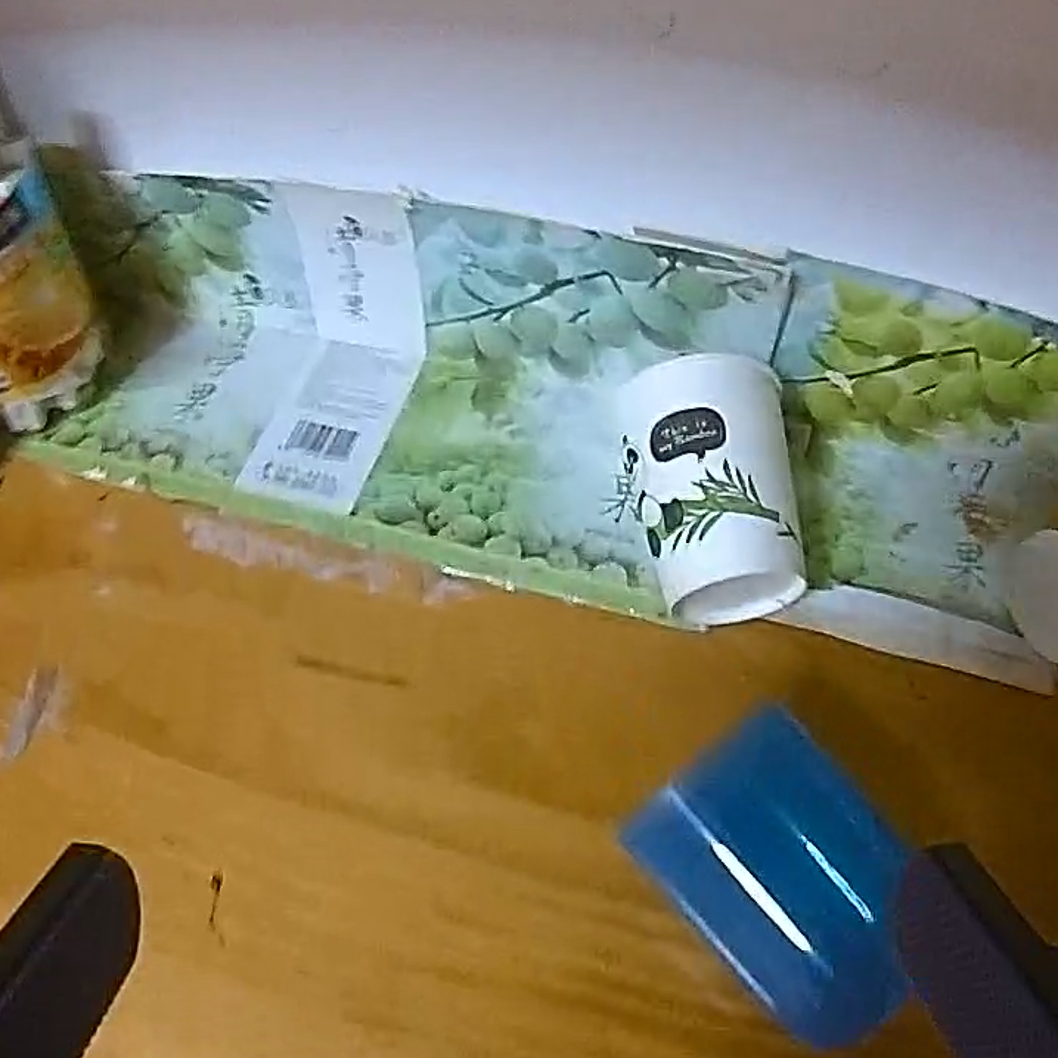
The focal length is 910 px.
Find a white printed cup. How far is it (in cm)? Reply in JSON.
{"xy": [697, 416], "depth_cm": 31.8}
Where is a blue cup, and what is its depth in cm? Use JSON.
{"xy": [763, 843], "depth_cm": 25.2}
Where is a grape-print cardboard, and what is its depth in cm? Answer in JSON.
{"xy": [943, 422], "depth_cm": 35.8}
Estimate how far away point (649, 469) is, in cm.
32.8
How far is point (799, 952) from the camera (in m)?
0.245
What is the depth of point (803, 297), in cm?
32.7
